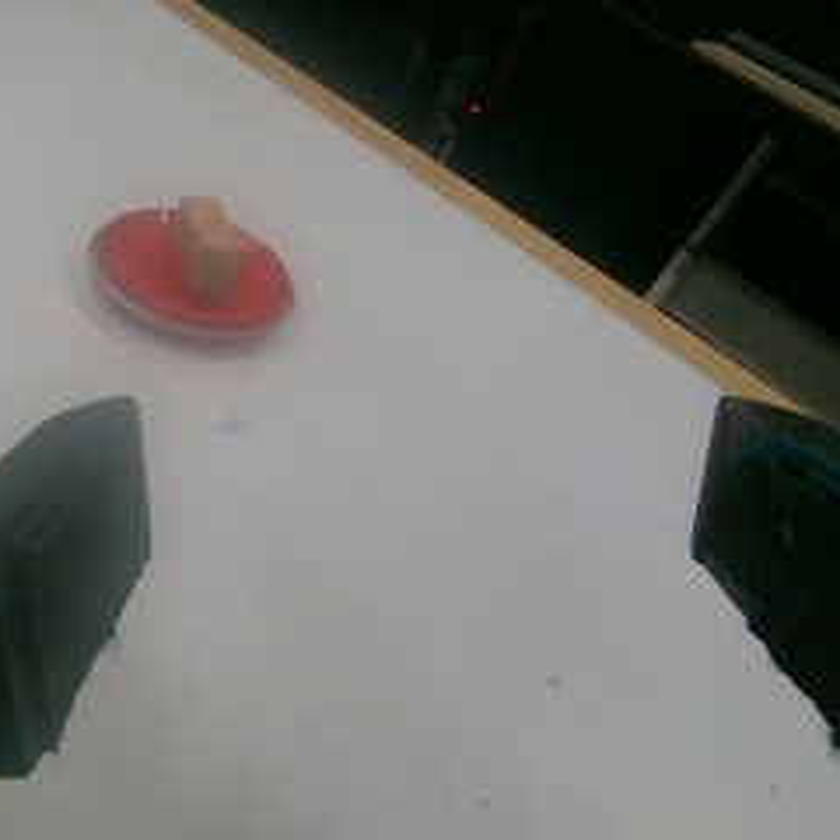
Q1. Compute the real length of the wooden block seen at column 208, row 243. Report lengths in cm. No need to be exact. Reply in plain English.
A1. That's around 4 centimetres.

